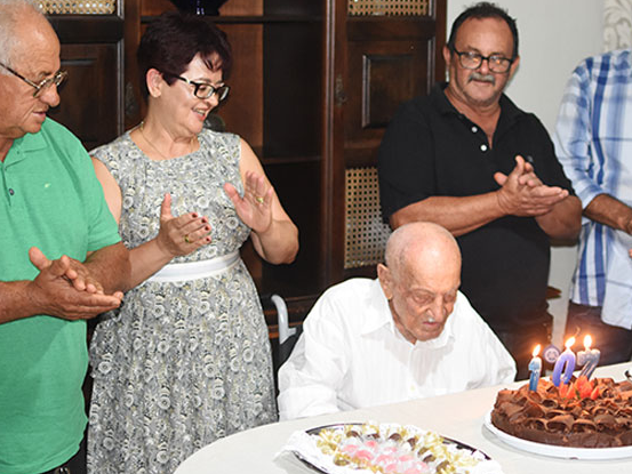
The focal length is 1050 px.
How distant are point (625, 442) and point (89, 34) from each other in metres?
1.83

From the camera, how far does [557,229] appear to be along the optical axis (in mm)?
3222

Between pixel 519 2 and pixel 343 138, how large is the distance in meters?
1.02

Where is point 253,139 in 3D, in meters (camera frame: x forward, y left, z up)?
(3.77, 0.22, 0.35)

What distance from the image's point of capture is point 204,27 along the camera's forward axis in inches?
107

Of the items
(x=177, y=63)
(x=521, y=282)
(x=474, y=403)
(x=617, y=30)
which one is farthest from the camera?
(x=617, y=30)

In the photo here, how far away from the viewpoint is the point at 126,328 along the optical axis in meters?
2.63

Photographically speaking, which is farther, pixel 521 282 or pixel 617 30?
pixel 617 30

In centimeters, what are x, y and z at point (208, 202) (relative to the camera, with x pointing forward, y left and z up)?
(268, 27, 9)

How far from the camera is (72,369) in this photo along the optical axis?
2290 mm

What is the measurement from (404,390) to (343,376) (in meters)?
0.15

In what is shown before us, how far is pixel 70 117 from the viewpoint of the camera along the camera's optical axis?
2.99 metres

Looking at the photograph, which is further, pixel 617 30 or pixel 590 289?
pixel 617 30

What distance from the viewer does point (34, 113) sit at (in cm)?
220

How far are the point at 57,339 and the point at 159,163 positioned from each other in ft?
1.96

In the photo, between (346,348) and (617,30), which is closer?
(346,348)

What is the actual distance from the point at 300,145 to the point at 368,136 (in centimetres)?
24

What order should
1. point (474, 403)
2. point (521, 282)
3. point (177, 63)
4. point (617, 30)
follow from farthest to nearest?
1. point (617, 30)
2. point (521, 282)
3. point (177, 63)
4. point (474, 403)

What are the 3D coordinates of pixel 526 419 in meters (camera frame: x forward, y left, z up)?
(2.03, -0.41, -0.35)

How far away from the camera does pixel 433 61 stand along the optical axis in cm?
357

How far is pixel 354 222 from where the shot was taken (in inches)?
140

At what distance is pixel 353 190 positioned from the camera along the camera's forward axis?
3.53 m

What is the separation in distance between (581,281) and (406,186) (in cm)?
80
